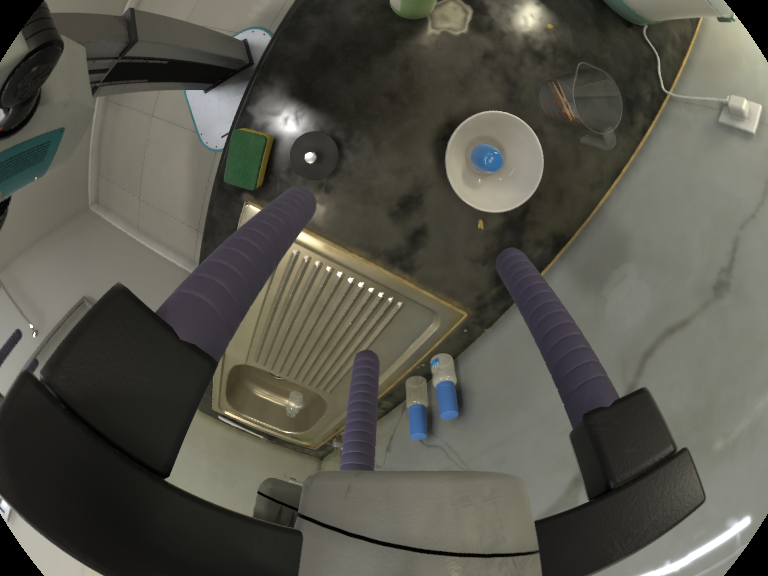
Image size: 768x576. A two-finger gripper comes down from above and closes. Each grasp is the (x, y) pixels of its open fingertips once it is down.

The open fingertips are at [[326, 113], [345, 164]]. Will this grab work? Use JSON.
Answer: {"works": false, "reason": "slips"}

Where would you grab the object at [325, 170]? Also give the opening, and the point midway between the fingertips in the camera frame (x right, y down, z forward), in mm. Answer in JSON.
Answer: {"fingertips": [[304, 131], [326, 180]], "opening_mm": 90, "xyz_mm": [-110, -211, 382]}

